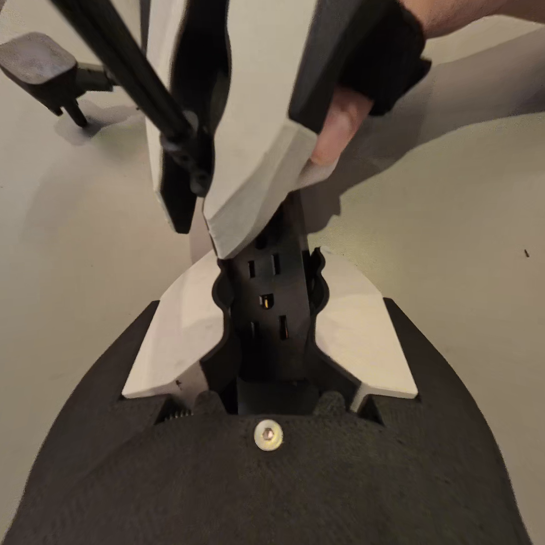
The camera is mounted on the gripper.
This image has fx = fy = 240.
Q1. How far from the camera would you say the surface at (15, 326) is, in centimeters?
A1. ~15.7 cm

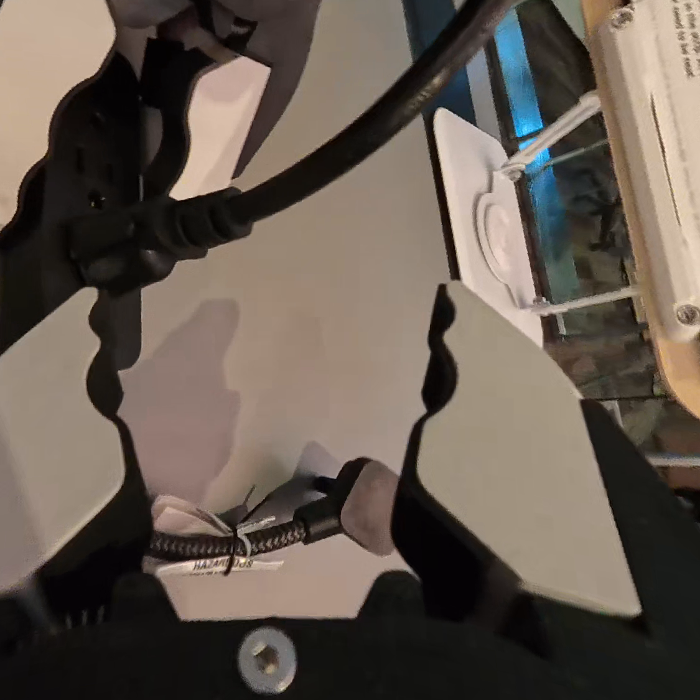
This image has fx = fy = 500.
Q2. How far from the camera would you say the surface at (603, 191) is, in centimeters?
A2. ~421.3 cm

